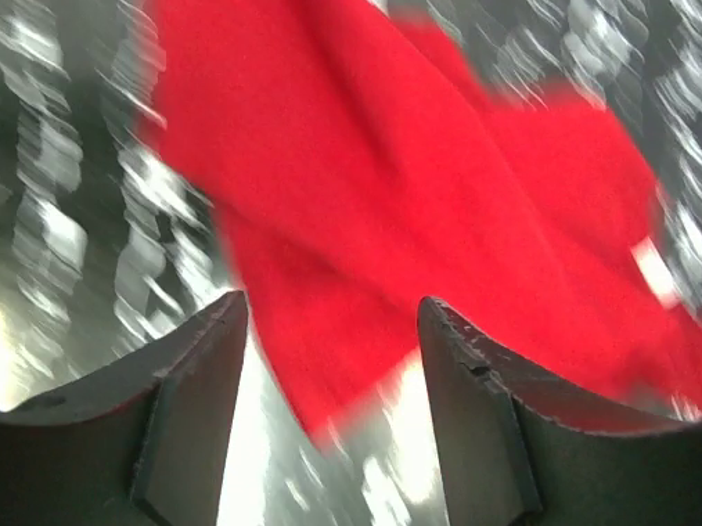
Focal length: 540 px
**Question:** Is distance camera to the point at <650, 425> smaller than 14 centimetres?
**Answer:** Yes

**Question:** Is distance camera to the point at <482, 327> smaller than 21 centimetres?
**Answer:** No

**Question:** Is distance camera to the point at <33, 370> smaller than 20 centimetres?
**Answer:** No

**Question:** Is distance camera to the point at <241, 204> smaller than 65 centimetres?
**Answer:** Yes

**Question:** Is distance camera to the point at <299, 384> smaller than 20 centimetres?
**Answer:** No

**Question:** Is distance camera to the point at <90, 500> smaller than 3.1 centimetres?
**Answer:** No

